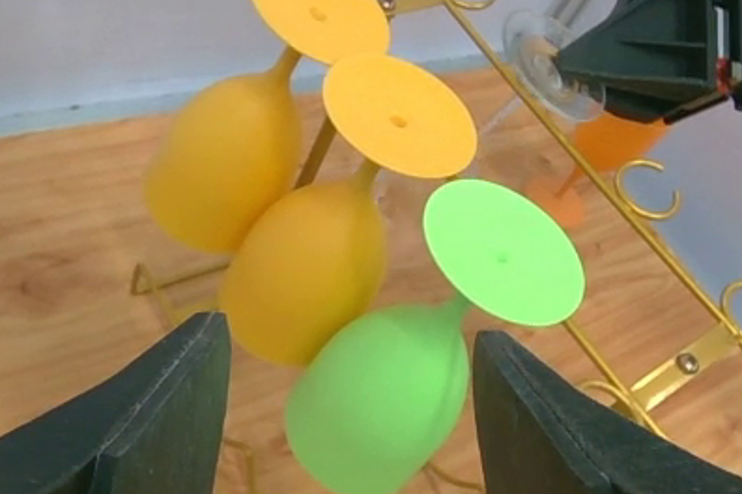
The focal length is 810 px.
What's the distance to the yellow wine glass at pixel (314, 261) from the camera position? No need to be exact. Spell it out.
forty-one centimetres

